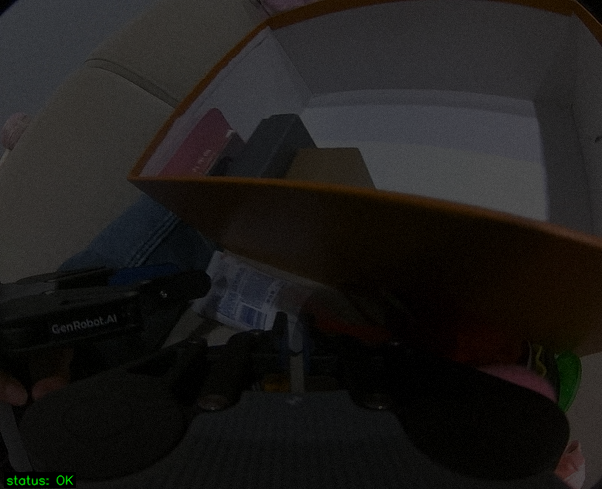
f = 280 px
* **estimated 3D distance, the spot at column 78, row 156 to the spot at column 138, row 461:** 37 centimeters.
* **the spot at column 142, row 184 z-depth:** 14 centimeters.
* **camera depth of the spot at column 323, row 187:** 7 centimeters.
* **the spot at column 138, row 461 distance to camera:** 3 centimeters.
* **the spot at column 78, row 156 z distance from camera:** 25 centimeters.
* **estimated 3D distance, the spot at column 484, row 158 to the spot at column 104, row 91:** 45 centimeters.
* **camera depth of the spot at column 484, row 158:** 16 centimeters.
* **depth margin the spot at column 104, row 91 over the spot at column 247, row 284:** 6 centimeters.
